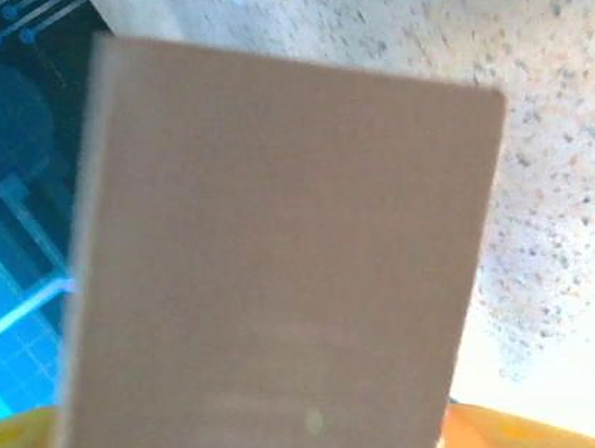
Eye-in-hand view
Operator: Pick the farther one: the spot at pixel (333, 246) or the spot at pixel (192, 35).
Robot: the spot at pixel (192, 35)
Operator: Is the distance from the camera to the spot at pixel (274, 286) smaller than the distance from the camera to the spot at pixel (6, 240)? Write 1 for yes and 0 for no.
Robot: 1
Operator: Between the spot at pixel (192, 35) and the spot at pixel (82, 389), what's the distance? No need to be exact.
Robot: 34 cm
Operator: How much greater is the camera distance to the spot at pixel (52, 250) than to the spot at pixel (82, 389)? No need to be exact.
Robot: 66 cm
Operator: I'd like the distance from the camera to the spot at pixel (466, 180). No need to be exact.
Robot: 7 cm
